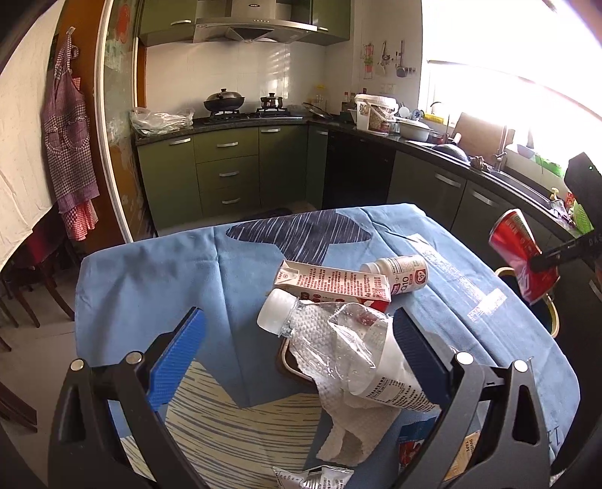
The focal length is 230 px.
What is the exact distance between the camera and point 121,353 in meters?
0.178

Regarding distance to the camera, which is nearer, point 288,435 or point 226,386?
point 288,435

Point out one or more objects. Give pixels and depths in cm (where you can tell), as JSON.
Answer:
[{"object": "small white bottle", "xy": [401, 273], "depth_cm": 25.1}, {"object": "white paper towel", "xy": [354, 433], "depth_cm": 12.7}, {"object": "blue tablecloth", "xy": [151, 278], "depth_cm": 26.7}, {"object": "red-and-white carton", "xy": [333, 286], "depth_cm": 21.9}, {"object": "crushed clear water bottle", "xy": [339, 342]}]

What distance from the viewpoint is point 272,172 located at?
67.30 inches

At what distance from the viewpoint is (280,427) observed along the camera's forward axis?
148 millimetres

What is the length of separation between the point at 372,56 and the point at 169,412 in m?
2.276

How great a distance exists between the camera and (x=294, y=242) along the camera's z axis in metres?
0.347

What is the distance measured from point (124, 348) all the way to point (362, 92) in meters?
2.127

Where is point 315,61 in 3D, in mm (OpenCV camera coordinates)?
(168, -1876, 1785)

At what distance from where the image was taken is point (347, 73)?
5.411 feet

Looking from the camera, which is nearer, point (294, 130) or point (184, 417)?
point (184, 417)

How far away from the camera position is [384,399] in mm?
127

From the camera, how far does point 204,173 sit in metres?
1.480

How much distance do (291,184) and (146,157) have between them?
44.78 inches

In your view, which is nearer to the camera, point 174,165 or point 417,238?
point 417,238

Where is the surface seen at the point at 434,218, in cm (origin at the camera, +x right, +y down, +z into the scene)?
(59.5, -12.5, 89.0)

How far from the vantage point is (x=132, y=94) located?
103.5cm

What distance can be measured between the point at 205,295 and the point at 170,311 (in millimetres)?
49
